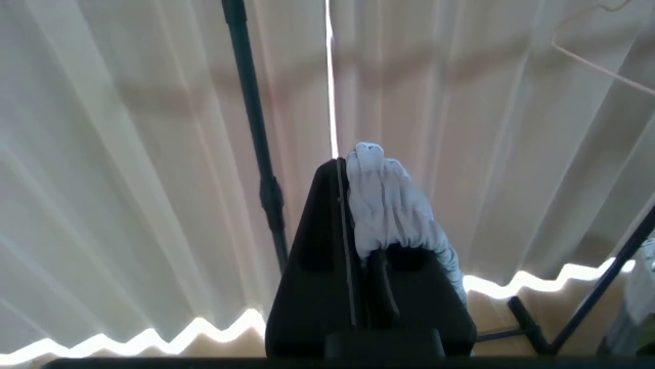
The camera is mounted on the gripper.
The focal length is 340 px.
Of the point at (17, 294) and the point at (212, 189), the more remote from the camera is the point at (17, 294).
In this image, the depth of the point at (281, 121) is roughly 69.2 cm.
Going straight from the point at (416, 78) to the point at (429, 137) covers 14.0 cm.
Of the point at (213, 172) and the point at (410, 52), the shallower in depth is the point at (410, 52).
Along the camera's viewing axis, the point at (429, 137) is 72.3 cm out.
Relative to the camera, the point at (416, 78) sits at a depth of 64.5 cm.
